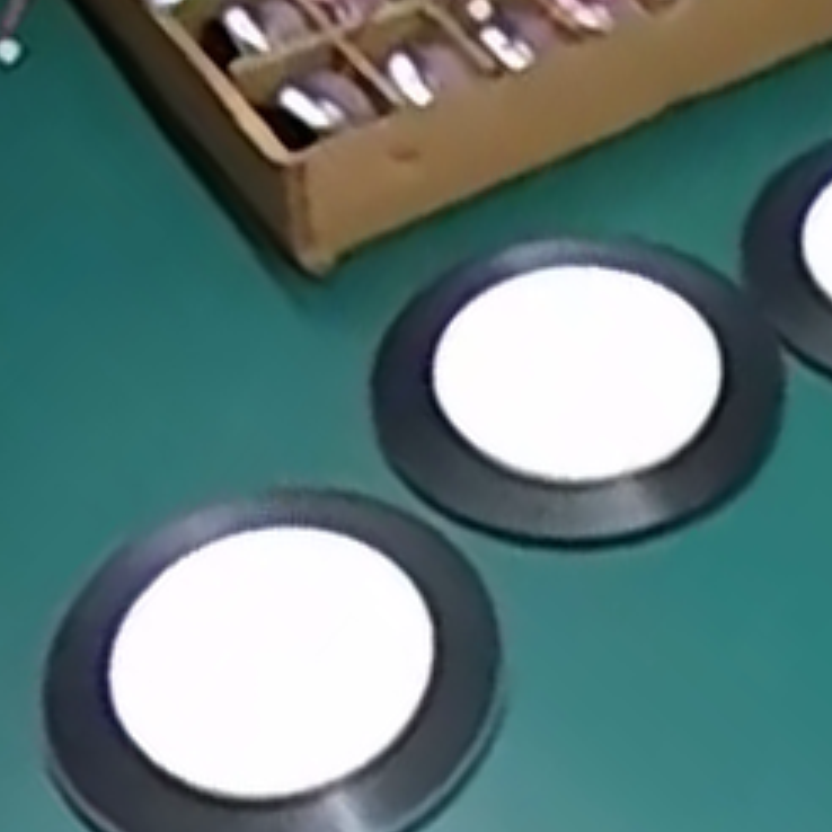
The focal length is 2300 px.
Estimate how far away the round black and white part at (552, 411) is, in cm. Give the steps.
Edges: (370, 390), (784, 390)
Physical size ≈ 10.3 cm
Size in pixels = 784 - 370 = 414 px
Depth = focal length · physical size / size in pixels = 2300 · 10.3 / 414 = 57.2 cm
